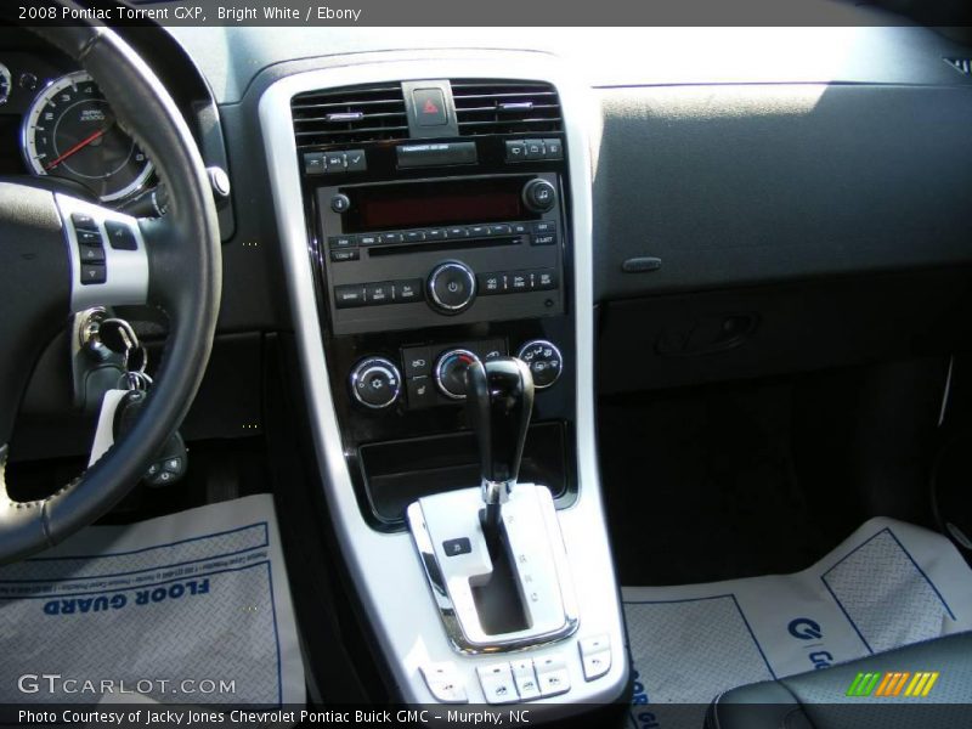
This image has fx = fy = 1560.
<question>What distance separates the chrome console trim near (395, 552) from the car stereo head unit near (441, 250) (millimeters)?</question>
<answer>267 mm</answer>
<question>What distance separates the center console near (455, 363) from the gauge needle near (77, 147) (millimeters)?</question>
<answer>371 mm</answer>
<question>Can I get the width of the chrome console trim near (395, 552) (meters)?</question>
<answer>0.240 m</answer>
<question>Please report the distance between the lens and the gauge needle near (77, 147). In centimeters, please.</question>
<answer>131.6 cm</answer>
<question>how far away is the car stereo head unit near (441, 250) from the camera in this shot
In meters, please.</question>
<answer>1.380 m</answer>
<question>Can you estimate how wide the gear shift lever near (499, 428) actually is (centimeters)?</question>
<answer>4.4 cm</answer>
